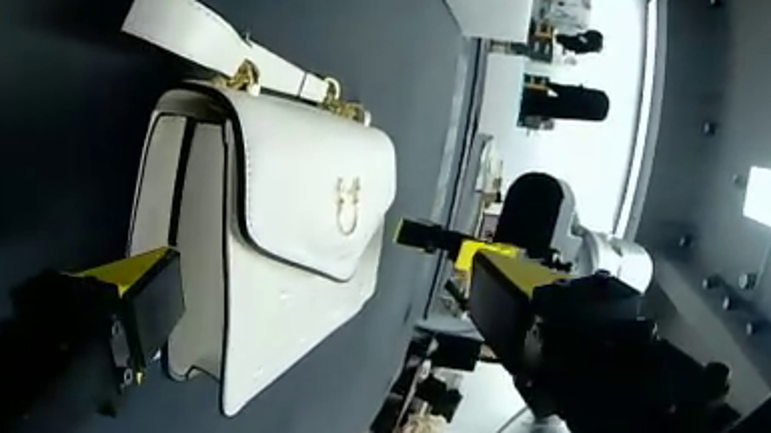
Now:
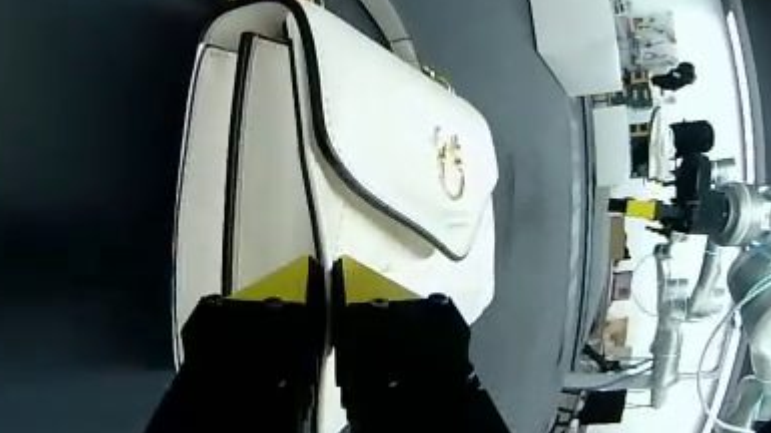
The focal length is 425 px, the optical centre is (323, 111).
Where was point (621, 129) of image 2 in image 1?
[515, 78]
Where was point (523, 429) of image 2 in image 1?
[356, 400]
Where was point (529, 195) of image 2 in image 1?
hidden
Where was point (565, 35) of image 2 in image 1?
out of view
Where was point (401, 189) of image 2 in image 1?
moved
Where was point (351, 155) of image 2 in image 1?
moved
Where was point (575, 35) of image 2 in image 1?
out of view
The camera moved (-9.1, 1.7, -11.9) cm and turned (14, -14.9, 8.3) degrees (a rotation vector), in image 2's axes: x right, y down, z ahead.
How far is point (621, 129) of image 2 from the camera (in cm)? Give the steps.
Match in image 1: (515, 78)
Lens distortion: too large to triangulate
Depth by eye ≈ 148.7 cm
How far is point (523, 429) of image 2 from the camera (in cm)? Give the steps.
Match in image 1: (356, 400)
Lens distortion: too large to triangulate
Depth by eye ≈ 53.4 cm
